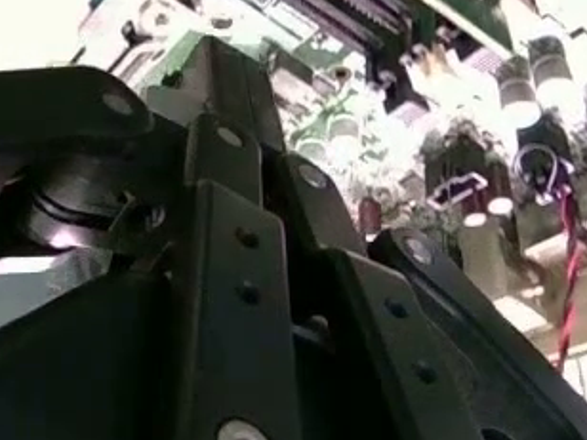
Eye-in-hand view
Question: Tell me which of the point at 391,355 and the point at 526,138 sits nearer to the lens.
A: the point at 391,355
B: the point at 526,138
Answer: A

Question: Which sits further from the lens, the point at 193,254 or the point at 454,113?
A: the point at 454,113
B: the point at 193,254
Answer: A

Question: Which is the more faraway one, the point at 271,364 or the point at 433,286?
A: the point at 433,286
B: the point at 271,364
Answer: A

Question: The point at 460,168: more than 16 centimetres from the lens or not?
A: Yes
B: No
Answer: A

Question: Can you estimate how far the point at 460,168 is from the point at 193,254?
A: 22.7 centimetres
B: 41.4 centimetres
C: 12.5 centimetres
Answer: C

